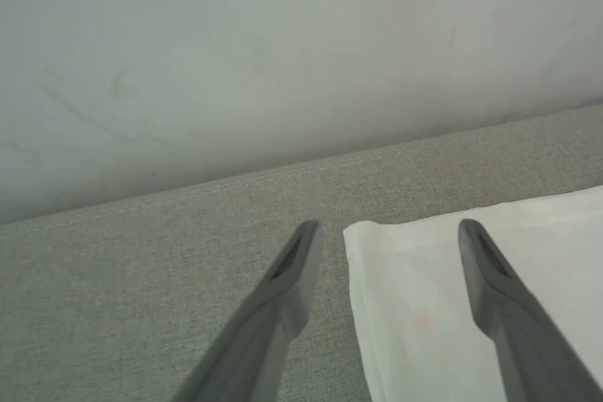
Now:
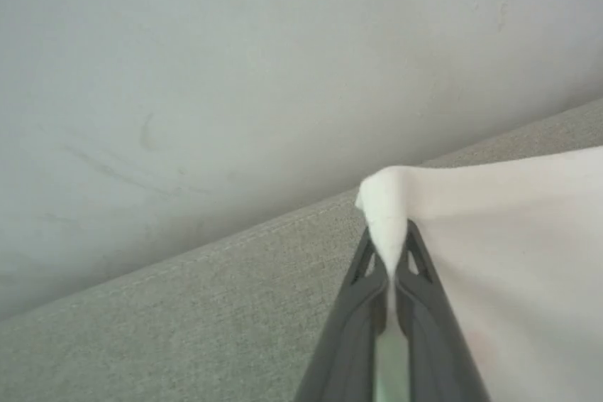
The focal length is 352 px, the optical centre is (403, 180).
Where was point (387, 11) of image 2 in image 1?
[352, 16]
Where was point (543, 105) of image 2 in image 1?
[483, 113]
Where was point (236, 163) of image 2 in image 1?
[197, 121]
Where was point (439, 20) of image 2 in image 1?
[397, 31]
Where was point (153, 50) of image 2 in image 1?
[135, 13]
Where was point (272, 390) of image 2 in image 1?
[208, 314]
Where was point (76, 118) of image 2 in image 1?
[51, 60]
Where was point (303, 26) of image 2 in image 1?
[275, 16]
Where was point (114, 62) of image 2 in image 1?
[97, 17]
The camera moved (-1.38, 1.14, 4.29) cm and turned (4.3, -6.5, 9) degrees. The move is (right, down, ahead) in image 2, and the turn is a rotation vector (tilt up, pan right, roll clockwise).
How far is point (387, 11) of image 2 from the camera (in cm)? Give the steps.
In image 1: (352, 16)
Lens distortion: small
With the camera's turn undone = (352, 16) rotated by (-4.3, 6.5, -9) degrees = (371, 55)
Parallax in y = 55 - 11 = 44 px
Pixels from centre = 55 - 180 = -125 px
Depth = (focal length · move down - pixels from centre · move ahead) / parallax = (352 · 1.14 - (-125) · 4.29) / 44 = (401.28 - (-536.25)) / 44 = 937.53 / 44 = 21.3 cm
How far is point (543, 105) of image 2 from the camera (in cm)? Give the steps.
In image 1: (483, 113)
Lens distortion: small
With the camera's turn undone = (483, 113) rotated by (-4.3, 6.5, -9) degrees = (515, 123)
Parallax in x = 515 - 543 = -28 px
Pixels from centre = 515 - 403 = 112 px
Depth = (focal length · move right - pixels from centre · move ahead) / parallax = (352 · (-1.38) - 112 · 4.29) / (-28) = (-485.76 - 480.48) / (-28) = -966.24 / (-28) = 34.5 cm
